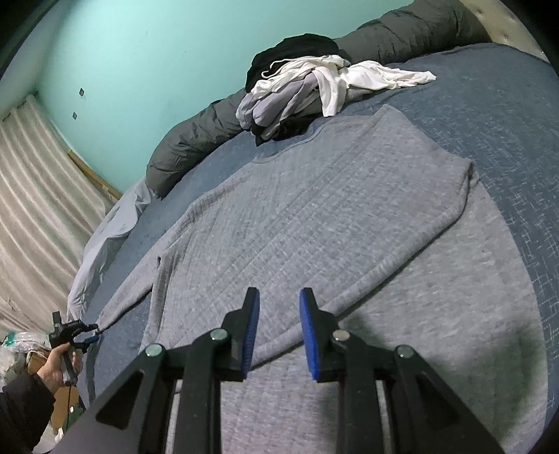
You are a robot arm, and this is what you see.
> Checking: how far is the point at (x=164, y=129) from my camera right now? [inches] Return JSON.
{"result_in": 42.4}
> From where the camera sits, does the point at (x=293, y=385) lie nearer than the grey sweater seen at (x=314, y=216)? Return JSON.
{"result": true}
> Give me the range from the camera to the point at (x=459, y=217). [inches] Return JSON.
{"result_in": 4.9}
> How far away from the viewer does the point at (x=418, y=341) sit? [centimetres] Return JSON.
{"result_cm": 10.0}
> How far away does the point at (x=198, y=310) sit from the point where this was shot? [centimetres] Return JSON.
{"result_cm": 24.0}
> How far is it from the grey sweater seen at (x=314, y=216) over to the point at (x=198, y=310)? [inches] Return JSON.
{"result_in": 7.0}
